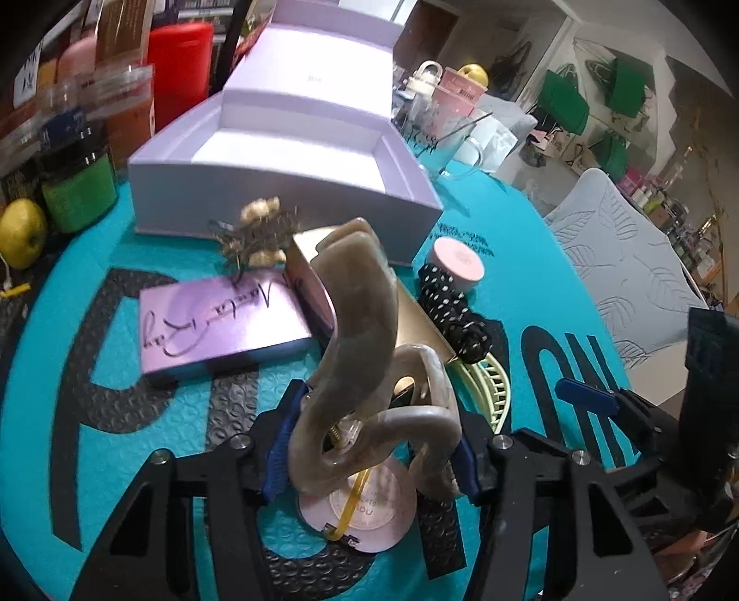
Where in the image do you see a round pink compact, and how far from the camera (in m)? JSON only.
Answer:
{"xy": [360, 509], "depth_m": 0.101}

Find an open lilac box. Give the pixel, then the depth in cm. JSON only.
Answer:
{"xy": [296, 153], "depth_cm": 27.8}

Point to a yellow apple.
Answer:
(21, 231)

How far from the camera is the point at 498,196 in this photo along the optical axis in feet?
1.396

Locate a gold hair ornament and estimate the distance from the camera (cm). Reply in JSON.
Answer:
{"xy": [259, 231], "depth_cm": 13.9}

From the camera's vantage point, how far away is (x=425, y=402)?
0.297 feet

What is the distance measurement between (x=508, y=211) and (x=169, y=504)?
500 millimetres

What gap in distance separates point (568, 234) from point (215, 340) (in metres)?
0.655

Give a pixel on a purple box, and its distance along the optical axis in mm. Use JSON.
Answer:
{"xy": [217, 319], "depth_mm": 126}

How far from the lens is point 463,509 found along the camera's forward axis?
0.123 metres

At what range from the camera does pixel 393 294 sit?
0.064 m

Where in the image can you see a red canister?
(180,65)

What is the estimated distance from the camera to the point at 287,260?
0.156 metres

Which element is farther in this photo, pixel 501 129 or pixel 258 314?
pixel 501 129

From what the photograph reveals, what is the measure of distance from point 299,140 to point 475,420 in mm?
355

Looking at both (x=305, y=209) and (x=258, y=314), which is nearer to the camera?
(x=258, y=314)

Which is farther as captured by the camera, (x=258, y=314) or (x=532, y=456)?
(x=258, y=314)

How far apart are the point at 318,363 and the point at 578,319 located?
339mm

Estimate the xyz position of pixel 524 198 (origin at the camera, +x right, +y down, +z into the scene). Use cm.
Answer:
(32.2, -23.5, 48.4)

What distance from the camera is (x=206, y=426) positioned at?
10.8 centimetres

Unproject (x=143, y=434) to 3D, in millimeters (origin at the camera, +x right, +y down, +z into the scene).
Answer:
(-104, 56, 91)

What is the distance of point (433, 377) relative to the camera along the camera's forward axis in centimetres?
9.0

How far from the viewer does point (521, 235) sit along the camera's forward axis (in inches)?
14.37
